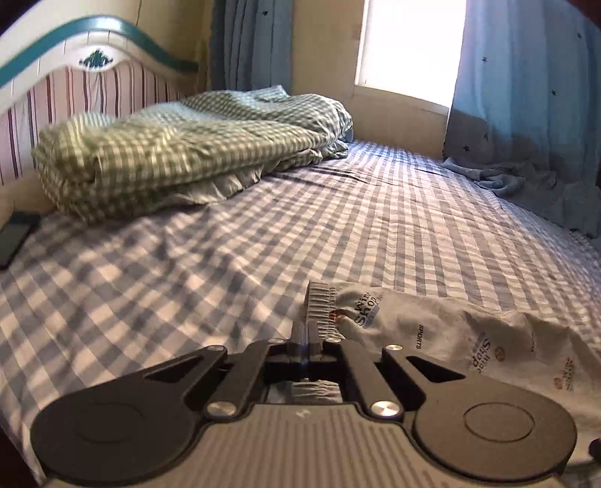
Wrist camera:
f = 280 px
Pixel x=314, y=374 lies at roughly 0.10 metres from the camera.
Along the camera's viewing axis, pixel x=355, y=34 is 1.07 metres out.
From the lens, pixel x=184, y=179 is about 0.45 metres away.
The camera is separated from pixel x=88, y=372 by 0.17 metres.
